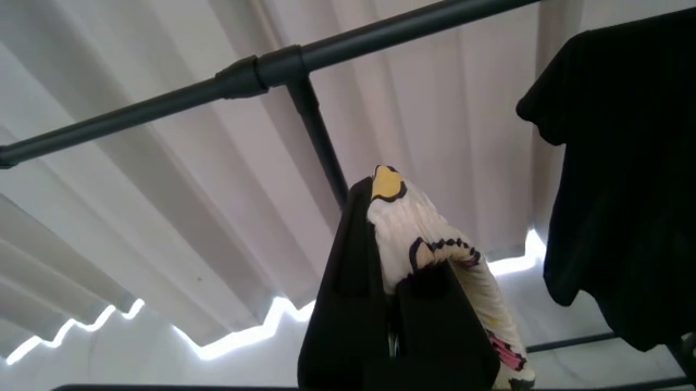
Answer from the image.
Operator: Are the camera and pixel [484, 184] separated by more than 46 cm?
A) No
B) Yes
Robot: B)
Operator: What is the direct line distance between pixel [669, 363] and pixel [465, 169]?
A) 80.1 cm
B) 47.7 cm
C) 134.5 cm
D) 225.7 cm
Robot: A)
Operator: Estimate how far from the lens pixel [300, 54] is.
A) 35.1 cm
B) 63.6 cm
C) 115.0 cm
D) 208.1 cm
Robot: A)
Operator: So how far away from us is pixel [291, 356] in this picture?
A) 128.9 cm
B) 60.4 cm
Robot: A)
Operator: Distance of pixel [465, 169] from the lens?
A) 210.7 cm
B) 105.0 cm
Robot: B)
